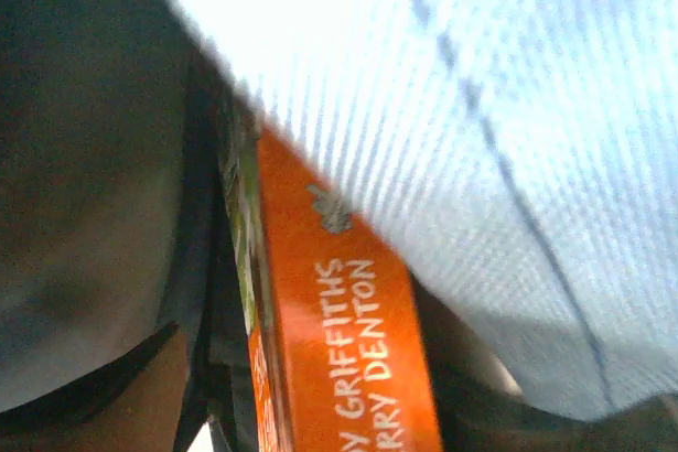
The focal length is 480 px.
Q1. Operator question: is the orange book to the gripper's left in this view?
A1. No

